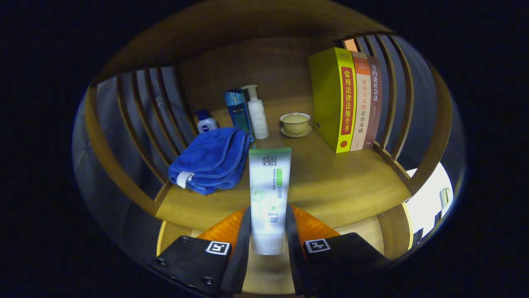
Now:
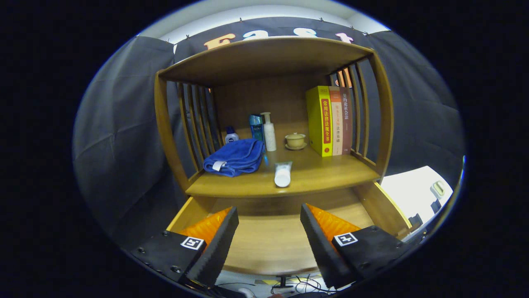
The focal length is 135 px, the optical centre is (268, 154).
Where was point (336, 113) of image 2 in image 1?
[362, 90]
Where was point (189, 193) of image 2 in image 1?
[159, 217]
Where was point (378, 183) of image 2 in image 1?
[406, 202]
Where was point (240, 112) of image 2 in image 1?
[214, 89]
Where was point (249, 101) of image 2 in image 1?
[225, 72]
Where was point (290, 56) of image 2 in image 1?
[284, 6]
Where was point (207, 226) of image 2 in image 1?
on the gripper
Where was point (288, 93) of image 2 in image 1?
[283, 57]
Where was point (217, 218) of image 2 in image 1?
on the gripper
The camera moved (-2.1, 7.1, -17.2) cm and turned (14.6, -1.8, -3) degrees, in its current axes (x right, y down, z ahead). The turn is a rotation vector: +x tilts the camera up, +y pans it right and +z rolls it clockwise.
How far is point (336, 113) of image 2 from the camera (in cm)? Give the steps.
In image 1: (362, 90)
Lens distortion: too large to triangulate
Estimated depth ≈ 39.4 cm
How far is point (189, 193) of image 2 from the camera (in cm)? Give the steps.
In image 1: (159, 217)
Lens distortion: too large to triangulate
Estimated depth ≈ 32.5 cm
